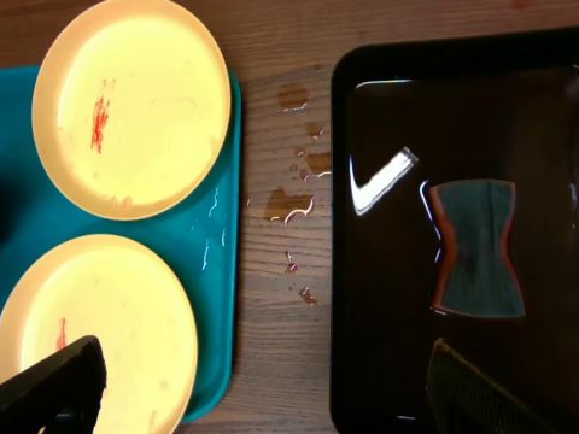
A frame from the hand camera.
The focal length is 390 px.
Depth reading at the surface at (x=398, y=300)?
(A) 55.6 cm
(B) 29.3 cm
B
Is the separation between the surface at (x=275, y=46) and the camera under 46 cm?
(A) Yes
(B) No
A
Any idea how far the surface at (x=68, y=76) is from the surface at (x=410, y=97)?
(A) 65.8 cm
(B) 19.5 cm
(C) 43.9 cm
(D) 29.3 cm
D
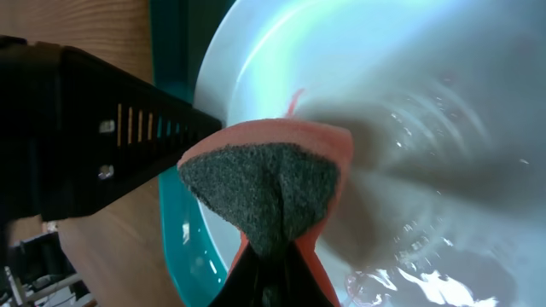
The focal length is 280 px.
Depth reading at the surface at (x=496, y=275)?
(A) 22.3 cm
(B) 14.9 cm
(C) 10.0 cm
C
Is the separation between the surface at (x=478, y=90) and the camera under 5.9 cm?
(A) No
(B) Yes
A
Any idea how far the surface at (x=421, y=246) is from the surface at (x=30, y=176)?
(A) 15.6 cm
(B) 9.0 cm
A
